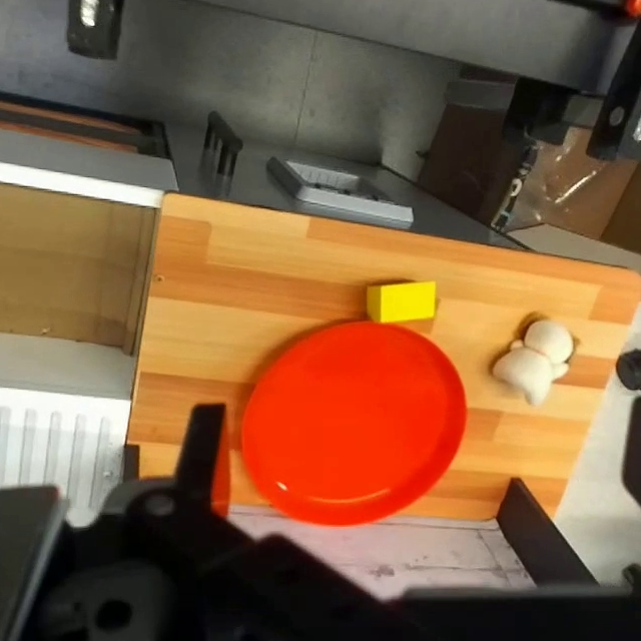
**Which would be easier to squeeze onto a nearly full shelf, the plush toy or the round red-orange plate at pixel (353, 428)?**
The plush toy.

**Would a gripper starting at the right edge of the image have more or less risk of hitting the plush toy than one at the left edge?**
More.

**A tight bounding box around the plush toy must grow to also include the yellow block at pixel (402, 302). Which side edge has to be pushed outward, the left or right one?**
Left.

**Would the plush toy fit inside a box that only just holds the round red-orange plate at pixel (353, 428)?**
Yes.

